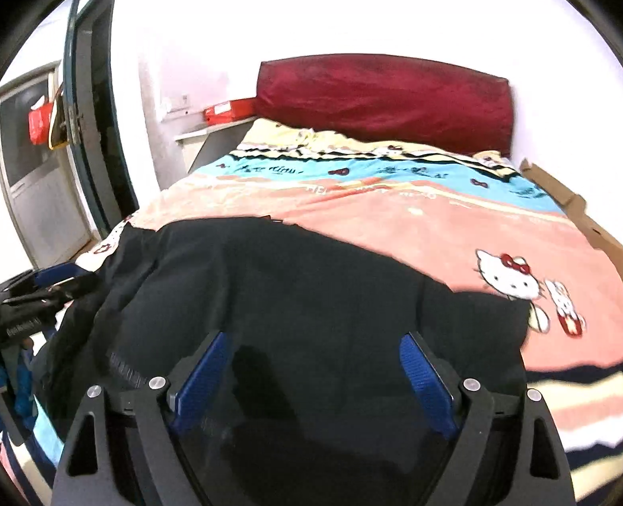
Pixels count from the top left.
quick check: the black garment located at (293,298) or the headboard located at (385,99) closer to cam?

Between the black garment located at (293,298) and the headboard located at (385,99), the one that comes first in depth is the black garment.

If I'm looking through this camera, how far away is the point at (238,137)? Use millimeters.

Looking through the camera, the point at (238,137) is about 1290 mm away.

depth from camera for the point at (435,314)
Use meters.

The range from the camera to the point at (435,314) is 0.140 m.

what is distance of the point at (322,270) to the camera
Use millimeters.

The point at (322,270) lies at roughly 156 mm from the camera.

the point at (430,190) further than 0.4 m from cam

yes

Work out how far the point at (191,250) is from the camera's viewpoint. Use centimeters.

Along the camera's viewing axis, the point at (191,250) is 17.3 cm out.

